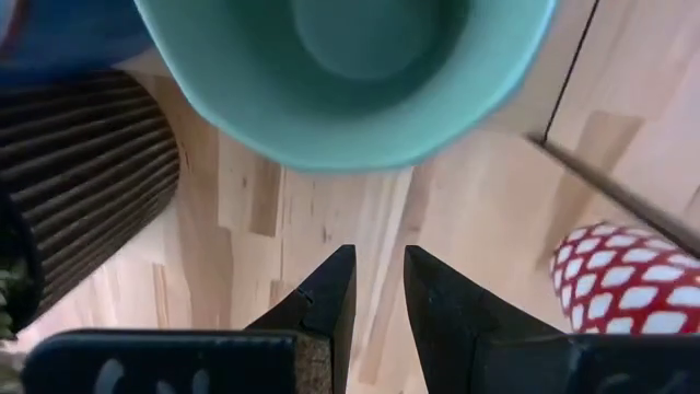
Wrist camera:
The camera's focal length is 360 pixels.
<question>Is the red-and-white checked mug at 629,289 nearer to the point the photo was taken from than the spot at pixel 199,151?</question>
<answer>yes</answer>
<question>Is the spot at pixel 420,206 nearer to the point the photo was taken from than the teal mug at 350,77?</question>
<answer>no</answer>
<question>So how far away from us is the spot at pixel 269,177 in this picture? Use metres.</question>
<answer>roughly 0.247 metres</answer>
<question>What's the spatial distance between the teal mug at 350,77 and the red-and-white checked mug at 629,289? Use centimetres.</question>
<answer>roughly 17.3 centimetres</answer>
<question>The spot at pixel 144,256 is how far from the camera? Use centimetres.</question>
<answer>roughly 28.7 centimetres</answer>
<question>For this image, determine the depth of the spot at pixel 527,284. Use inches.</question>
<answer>roughly 10.4 inches</answer>
